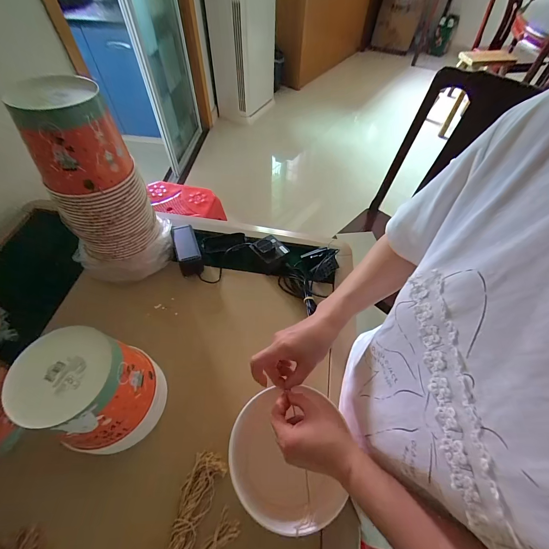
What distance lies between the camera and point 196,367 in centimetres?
61.9

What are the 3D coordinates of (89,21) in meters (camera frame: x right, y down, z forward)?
(-1.247, -1.711, 1.914)

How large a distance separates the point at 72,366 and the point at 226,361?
308 mm

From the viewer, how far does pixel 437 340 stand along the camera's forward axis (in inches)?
10.24

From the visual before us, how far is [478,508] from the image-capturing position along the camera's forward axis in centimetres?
20.4

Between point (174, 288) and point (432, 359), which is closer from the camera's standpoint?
point (432, 359)

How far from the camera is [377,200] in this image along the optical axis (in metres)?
1.329

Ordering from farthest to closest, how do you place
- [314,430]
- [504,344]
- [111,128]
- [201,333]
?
[201,333], [111,128], [314,430], [504,344]

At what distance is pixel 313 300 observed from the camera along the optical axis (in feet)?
2.030

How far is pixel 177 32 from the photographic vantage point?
6.918 ft

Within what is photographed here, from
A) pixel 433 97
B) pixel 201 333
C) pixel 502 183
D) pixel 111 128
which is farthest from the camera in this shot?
pixel 433 97

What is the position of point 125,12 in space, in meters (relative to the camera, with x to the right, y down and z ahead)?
(-0.886, -1.555, 1.685)

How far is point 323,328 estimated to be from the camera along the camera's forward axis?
38.2 cm

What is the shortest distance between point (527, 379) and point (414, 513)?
7.68 inches

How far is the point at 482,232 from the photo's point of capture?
244 millimetres

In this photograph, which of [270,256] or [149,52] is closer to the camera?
[270,256]

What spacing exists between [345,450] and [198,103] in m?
2.810

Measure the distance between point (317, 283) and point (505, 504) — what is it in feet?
1.662

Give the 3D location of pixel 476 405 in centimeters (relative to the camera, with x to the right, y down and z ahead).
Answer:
(15.5, 10.0, 21.7)

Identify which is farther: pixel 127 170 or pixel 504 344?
pixel 127 170

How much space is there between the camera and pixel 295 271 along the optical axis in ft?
2.215

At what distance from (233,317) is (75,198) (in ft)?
1.237

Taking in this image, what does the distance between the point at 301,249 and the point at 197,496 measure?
53.0 centimetres
